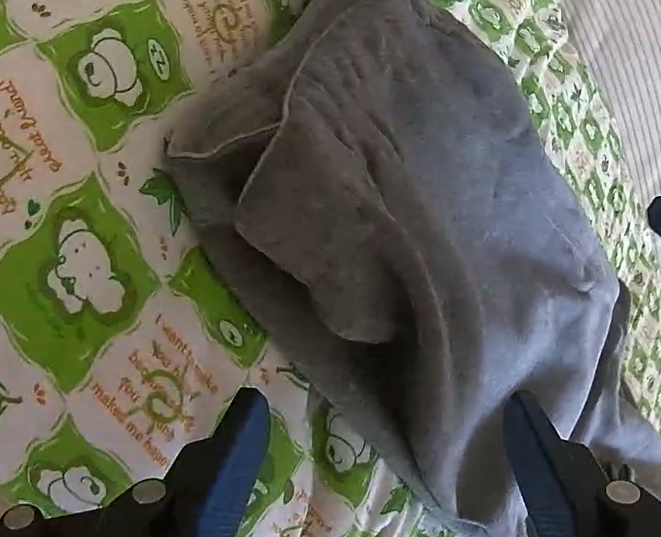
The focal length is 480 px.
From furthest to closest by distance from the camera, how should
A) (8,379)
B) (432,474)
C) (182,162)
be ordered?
(432,474)
(182,162)
(8,379)

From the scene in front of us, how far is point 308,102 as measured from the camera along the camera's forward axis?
0.135 metres

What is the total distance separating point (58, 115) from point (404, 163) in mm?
115

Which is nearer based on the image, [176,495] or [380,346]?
[176,495]

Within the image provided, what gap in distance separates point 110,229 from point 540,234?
0.717 feet

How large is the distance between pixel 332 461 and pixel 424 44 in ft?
0.570

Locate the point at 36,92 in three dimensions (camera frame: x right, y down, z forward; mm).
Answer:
(-86, -49, 111)

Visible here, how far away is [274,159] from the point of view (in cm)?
12.9

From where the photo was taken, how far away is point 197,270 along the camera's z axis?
154 mm

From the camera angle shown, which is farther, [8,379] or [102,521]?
[8,379]

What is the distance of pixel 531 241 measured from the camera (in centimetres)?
24.6

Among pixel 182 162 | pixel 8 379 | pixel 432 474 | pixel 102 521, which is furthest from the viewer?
pixel 432 474

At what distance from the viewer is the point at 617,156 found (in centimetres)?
46.7

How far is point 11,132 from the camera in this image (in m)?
0.106

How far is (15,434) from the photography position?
11.0cm

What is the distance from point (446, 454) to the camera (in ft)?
0.596

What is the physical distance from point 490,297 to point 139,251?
0.158m

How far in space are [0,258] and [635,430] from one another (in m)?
0.430

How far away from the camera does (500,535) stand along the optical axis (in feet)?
0.674

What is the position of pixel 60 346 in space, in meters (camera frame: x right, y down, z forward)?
(-0.078, 0.022, 0.120)

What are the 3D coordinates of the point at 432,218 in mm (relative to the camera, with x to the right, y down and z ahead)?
(36, -18, 167)

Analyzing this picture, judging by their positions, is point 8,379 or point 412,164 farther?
point 412,164

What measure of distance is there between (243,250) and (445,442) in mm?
107
